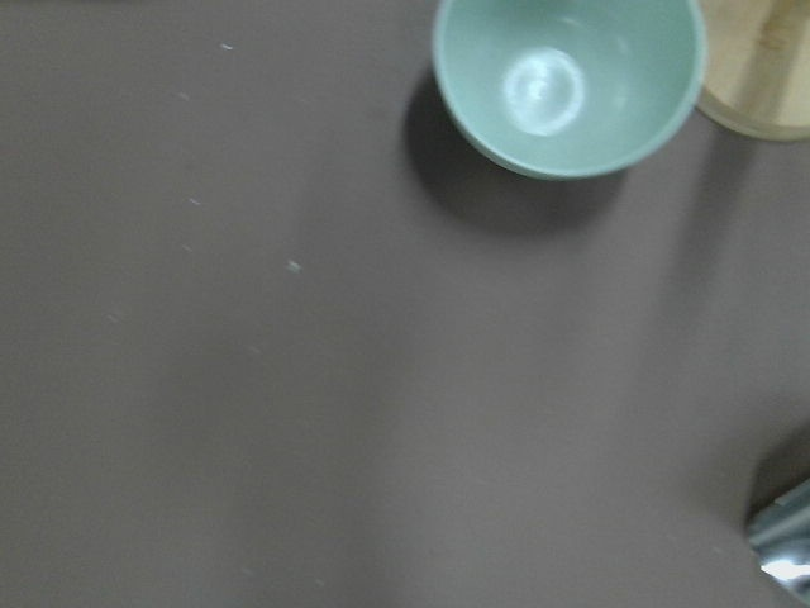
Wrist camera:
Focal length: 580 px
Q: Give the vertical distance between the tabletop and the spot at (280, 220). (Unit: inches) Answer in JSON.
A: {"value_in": 0.0}
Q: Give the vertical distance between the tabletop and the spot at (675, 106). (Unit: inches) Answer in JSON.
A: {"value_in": 1.4}
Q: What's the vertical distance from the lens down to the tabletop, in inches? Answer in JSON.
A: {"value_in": 14.1}
